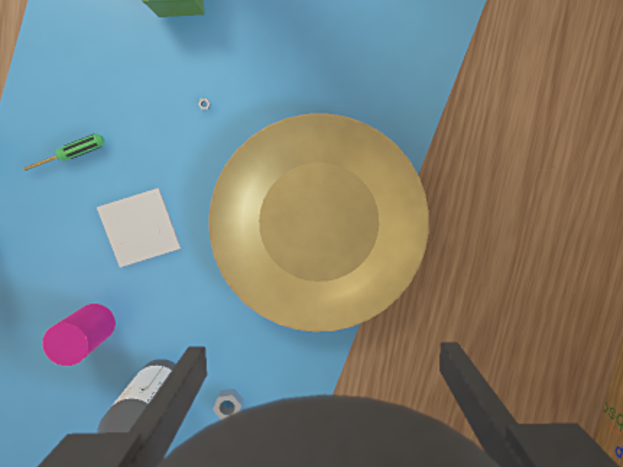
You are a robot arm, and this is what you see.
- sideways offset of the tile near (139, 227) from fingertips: left by 17.9 centimeters
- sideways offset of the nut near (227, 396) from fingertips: left by 9.7 centimeters
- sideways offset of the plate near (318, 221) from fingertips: left by 0.3 centimeters
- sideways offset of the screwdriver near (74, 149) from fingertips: left by 23.1 centimeters
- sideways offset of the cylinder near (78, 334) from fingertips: left by 21.6 centimeters
